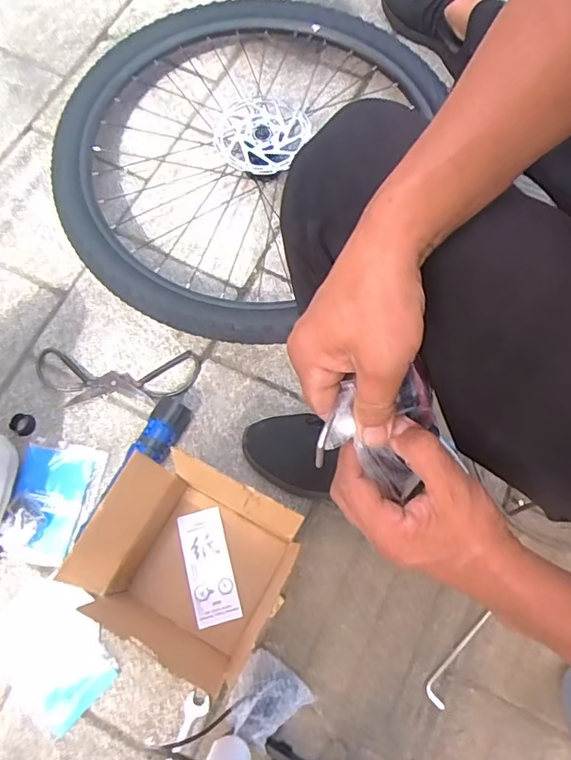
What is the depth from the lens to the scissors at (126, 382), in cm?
81.5
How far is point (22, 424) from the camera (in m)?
0.78
